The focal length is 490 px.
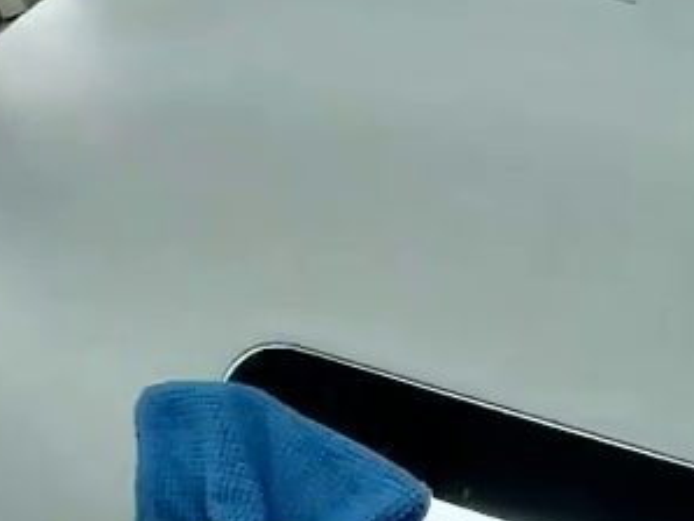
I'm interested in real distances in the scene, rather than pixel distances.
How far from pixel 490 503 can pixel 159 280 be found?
0.493 ft

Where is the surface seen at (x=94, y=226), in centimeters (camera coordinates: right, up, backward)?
(-12.2, 1.9, -21.7)

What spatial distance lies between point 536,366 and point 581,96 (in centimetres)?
16.7

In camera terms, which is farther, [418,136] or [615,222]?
[418,136]

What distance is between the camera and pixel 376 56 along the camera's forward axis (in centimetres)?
27.8

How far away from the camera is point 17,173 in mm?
262

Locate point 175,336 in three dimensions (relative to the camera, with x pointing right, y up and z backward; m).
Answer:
(-0.063, -0.028, -0.173)

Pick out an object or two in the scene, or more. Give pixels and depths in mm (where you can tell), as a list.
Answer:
- blue cloth [261, 482]: 107 mm
- dark mirror [608, 482]
- white table [378, 150]: 224 mm

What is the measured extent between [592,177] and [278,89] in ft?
0.56

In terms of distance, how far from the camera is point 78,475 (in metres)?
0.14

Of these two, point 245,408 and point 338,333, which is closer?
point 245,408

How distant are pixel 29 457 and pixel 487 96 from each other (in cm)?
27.2

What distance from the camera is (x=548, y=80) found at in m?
0.25

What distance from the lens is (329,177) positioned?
0.22 m

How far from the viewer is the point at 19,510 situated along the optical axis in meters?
0.13

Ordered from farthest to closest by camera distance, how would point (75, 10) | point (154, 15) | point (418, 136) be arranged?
point (75, 10), point (154, 15), point (418, 136)

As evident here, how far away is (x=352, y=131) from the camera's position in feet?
0.77

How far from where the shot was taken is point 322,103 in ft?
0.83
